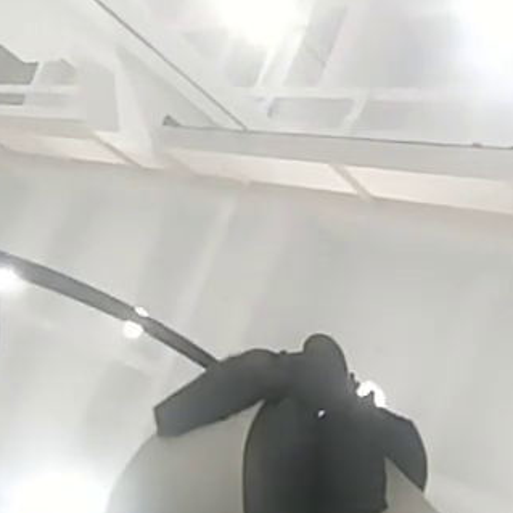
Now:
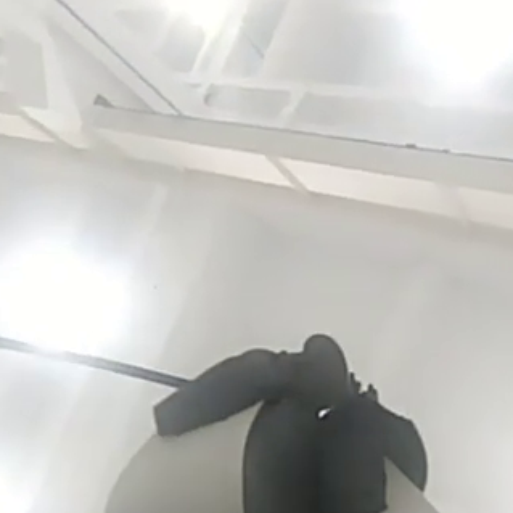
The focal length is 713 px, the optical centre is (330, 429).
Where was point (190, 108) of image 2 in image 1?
[254, 122]
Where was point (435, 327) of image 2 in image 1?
[505, 327]
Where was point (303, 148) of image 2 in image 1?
[366, 154]
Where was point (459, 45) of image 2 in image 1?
out of view
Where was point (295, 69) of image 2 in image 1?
[357, 77]
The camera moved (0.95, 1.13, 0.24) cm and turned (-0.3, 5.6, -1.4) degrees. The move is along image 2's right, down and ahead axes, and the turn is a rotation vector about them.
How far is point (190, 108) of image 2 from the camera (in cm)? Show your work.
Match in image 1: (254, 122)
Lens distortion: small
Without the rotation = (254, 122) rotated by (0.3, -5.6, 1.4) degrees = (190, 110)
Disparity in y = 110 − 108 = 2 px, too small to triangulate
Depth by eye ≈ 553.4 cm
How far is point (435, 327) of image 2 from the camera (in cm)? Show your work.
Match in image 1: (505, 327)
Lens distortion: small
Without the rotation = (505, 327) rotated by (0.3, -5.6, 1.4) degrees = (435, 329)
Disparity in y = 329 − 327 = 2 px, too small to triangulate
Depth by eye ≈ 476.0 cm
